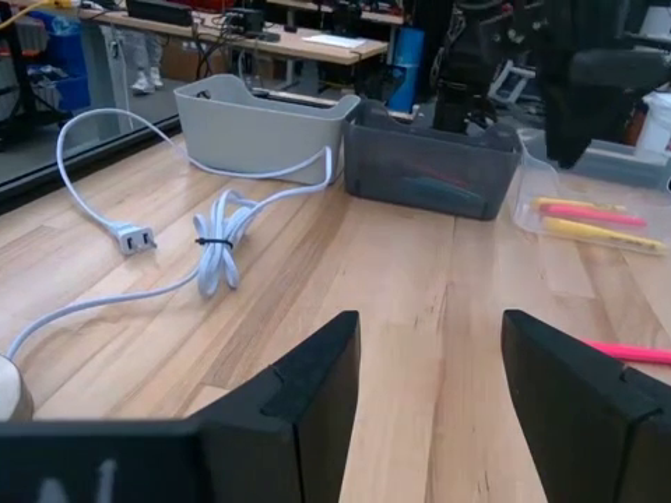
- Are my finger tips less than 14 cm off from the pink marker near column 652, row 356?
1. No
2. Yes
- 1. No
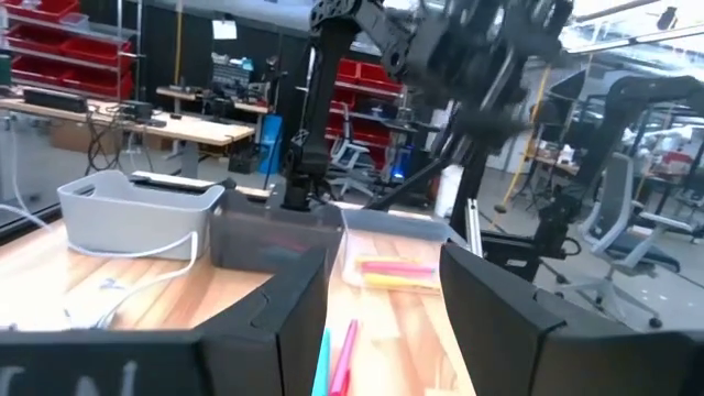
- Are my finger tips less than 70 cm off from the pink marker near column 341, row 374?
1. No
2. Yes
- 2. Yes
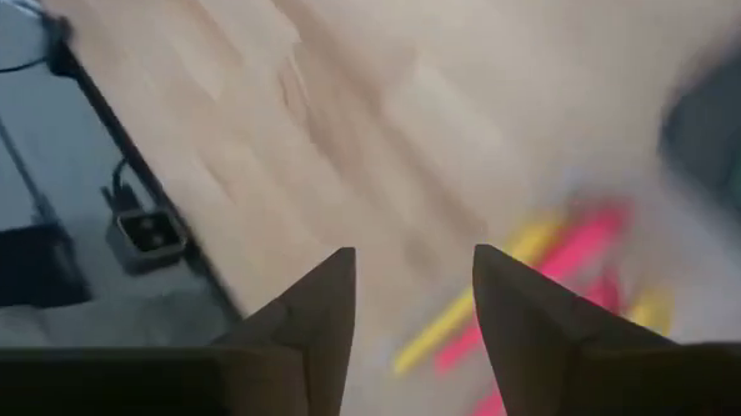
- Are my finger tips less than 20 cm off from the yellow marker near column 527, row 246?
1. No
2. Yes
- 2. Yes
